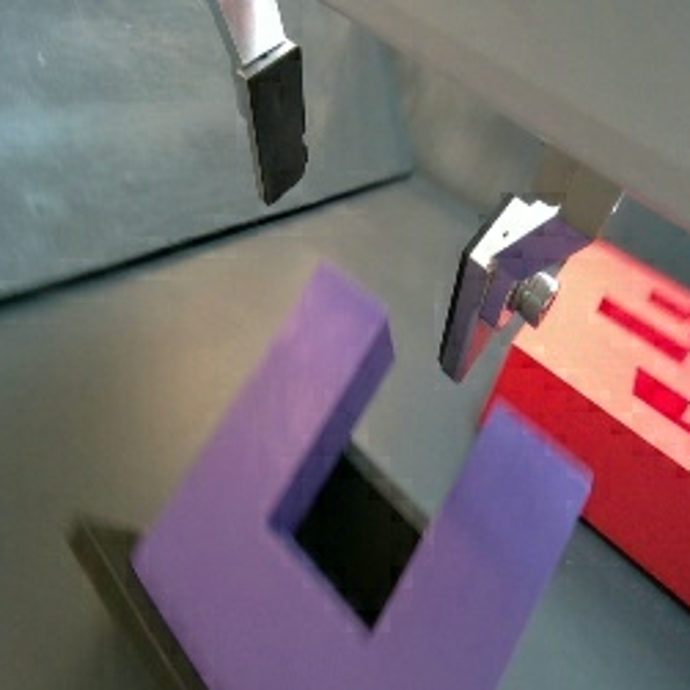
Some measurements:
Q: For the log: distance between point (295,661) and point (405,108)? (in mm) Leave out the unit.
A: 549
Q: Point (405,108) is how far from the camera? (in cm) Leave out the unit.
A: 56.7
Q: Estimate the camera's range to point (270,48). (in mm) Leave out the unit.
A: 139
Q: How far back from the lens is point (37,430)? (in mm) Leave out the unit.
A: 192
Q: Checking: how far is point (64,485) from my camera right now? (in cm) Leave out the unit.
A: 17.9
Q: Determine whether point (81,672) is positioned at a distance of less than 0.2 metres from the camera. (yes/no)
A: Yes.
